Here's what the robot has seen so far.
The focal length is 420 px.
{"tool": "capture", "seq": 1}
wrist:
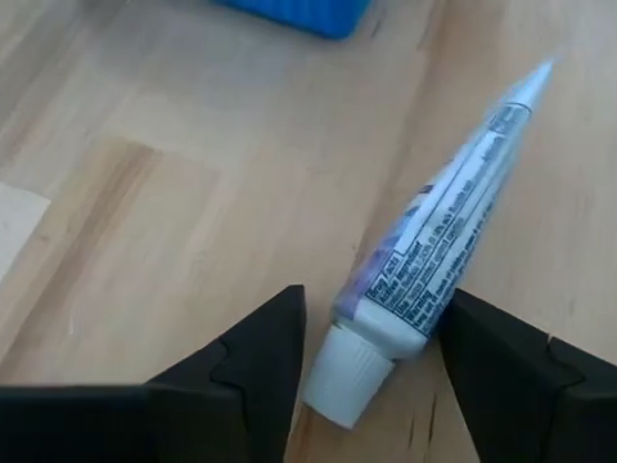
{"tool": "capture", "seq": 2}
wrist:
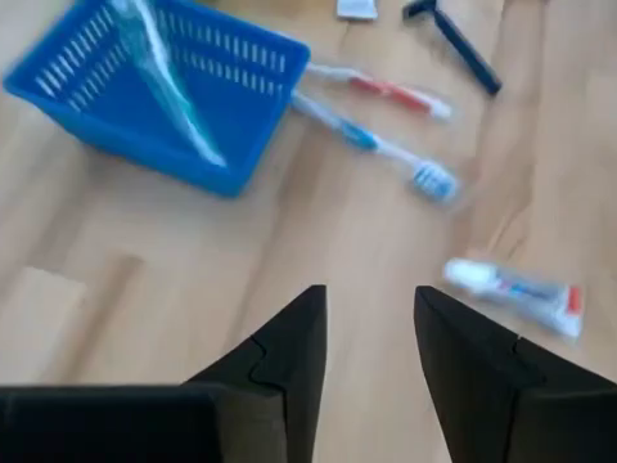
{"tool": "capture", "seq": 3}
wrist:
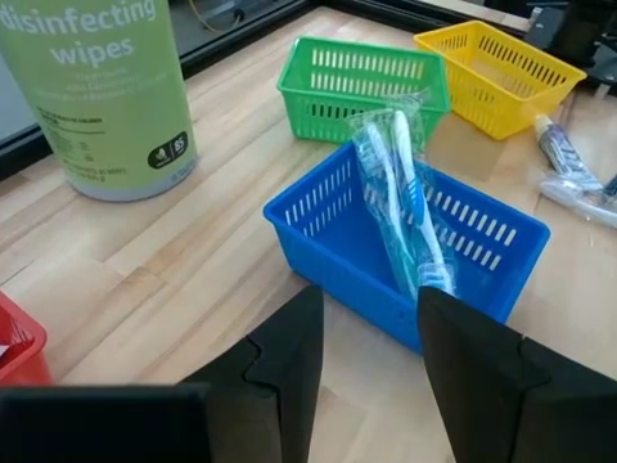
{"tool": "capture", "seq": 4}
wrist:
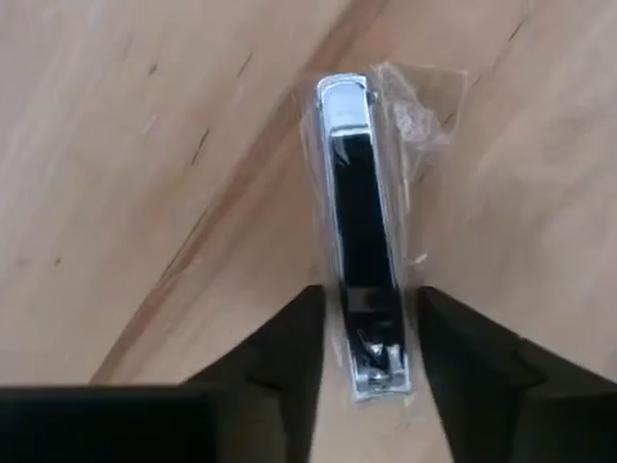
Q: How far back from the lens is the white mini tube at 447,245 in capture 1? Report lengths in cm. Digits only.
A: 9.1
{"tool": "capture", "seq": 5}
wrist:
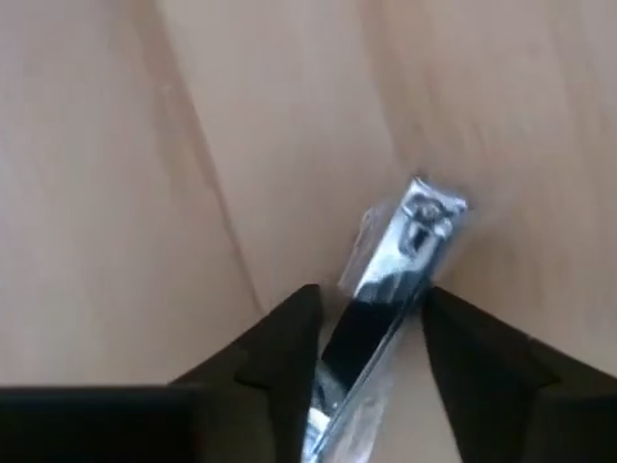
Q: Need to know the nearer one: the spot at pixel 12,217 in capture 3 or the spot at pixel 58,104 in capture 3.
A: spot at pixel 58,104 in capture 3
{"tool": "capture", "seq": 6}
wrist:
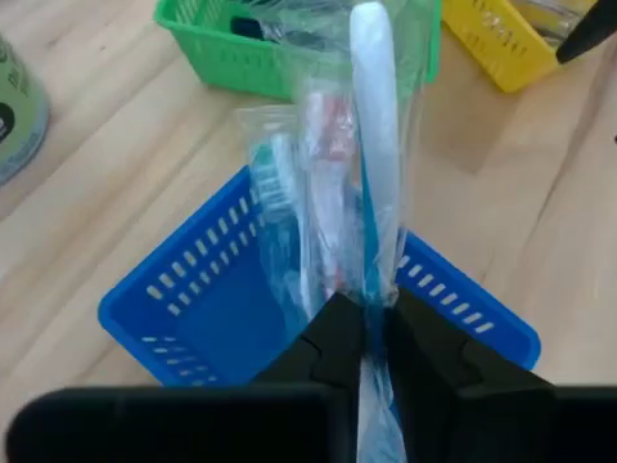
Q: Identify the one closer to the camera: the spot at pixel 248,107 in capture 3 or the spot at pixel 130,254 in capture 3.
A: spot at pixel 130,254 in capture 3
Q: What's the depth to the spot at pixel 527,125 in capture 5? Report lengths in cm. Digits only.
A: 10.3
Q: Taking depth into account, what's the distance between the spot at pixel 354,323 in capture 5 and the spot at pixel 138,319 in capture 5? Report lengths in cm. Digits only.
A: 5.6
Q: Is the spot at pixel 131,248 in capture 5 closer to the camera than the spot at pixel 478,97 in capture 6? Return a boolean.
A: true
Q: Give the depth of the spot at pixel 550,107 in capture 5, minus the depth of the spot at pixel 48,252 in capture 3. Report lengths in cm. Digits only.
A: -20.2
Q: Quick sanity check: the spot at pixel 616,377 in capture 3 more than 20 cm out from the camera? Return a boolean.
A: true
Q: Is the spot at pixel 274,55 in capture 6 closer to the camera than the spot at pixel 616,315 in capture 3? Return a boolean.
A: true
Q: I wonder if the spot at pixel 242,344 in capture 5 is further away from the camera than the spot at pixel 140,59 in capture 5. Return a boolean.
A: false
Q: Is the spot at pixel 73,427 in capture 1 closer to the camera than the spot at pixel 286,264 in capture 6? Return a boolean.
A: true
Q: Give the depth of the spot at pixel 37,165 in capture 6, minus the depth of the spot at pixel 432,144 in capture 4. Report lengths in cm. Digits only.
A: 14.9
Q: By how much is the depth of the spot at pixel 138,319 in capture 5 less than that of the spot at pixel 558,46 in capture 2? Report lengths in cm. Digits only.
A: 27.9
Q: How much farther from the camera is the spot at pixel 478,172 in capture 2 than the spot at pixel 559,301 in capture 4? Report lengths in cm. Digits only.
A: 21.6
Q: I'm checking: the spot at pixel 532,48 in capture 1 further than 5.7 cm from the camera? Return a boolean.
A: true
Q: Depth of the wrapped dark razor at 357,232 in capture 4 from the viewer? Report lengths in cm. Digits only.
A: 9.7
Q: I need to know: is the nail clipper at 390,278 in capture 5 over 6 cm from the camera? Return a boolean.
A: true
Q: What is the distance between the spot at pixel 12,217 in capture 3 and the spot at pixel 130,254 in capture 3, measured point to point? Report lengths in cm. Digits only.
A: 10.0
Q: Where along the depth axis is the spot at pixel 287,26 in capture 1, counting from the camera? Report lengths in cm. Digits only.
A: 14.5
